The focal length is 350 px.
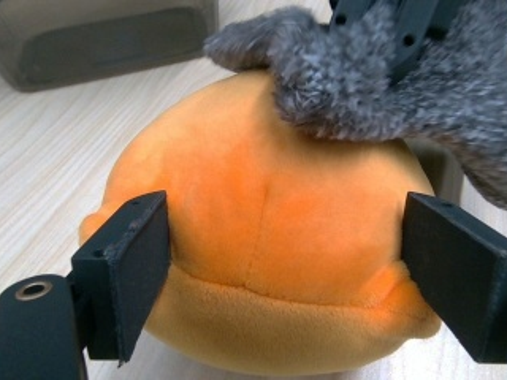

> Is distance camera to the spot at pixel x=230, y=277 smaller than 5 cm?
No.
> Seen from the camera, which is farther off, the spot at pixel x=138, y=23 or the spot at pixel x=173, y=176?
The spot at pixel x=138, y=23.
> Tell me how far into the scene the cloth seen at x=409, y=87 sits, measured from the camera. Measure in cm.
10.2 cm.
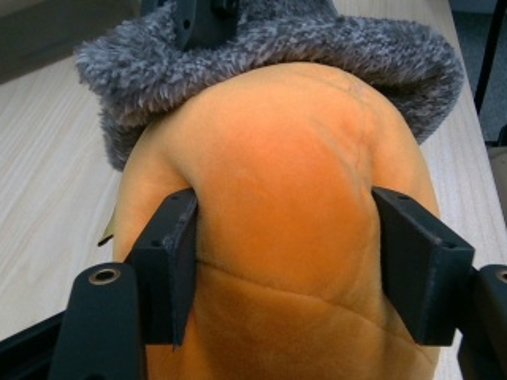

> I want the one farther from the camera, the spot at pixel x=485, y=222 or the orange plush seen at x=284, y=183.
The spot at pixel x=485, y=222.
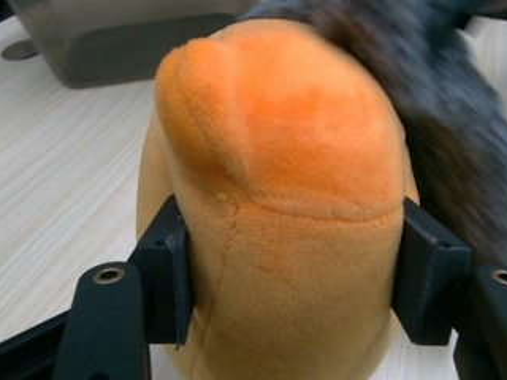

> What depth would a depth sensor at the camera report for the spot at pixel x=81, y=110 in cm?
30.6 cm.
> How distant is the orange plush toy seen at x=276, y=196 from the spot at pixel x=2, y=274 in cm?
21.2 cm.
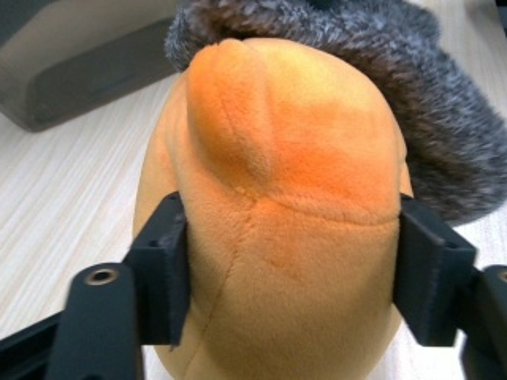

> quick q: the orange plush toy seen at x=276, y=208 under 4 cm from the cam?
No.
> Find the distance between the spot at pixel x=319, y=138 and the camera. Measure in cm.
7.5 cm.
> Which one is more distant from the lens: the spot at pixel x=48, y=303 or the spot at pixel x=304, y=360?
The spot at pixel x=48, y=303.
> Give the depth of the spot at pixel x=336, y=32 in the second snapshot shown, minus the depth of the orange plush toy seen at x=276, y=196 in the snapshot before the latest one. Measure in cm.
4.6 cm.
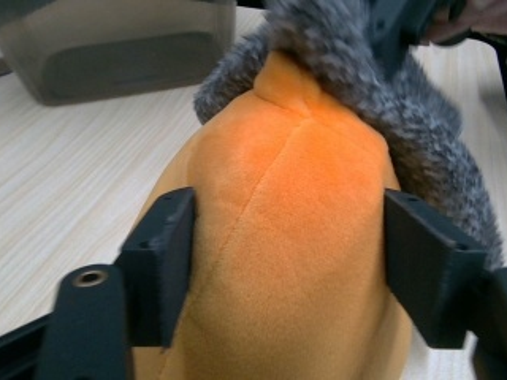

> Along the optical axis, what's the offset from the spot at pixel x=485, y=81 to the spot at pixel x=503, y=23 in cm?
-16.1 cm.
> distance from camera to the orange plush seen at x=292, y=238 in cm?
8.2 cm.
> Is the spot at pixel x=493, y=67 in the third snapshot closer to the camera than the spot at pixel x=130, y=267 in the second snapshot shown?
No.
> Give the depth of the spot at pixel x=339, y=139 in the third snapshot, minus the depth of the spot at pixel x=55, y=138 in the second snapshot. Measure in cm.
-18.2 cm.
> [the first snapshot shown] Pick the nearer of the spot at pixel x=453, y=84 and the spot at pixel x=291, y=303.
The spot at pixel x=291, y=303.
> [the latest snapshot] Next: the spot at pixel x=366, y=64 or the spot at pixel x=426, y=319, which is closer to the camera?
The spot at pixel x=426, y=319.
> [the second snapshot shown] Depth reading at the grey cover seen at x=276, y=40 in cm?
11.3 cm.
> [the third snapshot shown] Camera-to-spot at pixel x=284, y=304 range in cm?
7.2 cm.
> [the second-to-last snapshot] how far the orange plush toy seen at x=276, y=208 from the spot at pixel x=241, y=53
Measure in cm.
3.4 cm.
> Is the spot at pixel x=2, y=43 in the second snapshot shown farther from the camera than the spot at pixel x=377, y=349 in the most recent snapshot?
Yes.
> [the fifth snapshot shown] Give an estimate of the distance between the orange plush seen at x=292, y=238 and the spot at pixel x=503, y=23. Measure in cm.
19.7 cm.
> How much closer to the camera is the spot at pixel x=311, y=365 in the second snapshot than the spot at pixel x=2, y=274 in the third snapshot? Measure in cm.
12.3 cm.
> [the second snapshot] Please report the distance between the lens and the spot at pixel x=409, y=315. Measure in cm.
7.6 cm.
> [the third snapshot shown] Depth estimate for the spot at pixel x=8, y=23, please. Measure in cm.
42.6 cm.
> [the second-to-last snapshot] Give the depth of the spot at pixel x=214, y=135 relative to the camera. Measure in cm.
7.3 cm.
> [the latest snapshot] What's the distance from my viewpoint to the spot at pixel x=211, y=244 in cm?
8.4 cm.
